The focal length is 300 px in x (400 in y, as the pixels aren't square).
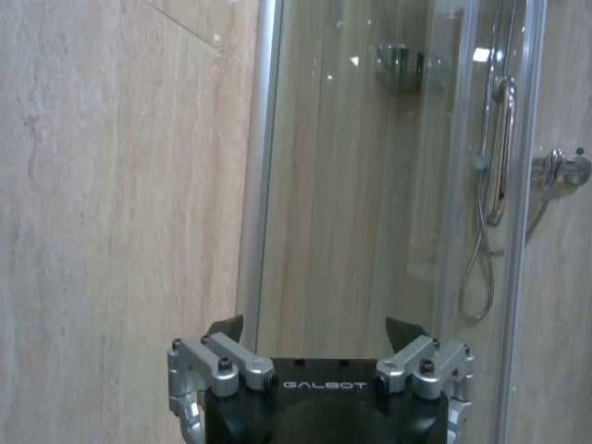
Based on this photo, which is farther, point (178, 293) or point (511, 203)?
point (178, 293)

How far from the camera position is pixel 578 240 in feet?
3.151

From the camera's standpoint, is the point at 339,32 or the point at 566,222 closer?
the point at 339,32

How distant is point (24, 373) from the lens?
14.06 inches

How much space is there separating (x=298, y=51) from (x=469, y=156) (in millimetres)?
363

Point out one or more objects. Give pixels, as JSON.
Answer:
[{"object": "shower door", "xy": [370, 185]}]

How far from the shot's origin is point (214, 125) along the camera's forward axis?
0.546m

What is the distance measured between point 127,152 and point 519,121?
0.554m

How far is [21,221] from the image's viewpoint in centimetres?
34.1

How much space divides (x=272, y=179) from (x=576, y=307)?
1.035 metres

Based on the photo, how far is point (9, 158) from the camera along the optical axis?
328mm

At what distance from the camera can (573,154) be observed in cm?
97.8

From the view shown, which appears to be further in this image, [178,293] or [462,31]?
[178,293]

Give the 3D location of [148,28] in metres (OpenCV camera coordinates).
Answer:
(-0.221, -0.218, 0.435)

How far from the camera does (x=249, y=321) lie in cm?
61.2

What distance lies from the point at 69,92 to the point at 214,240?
10.91 inches

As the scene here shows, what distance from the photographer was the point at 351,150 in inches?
19.96

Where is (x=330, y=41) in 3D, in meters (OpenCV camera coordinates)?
(0.058, -0.263, 0.564)
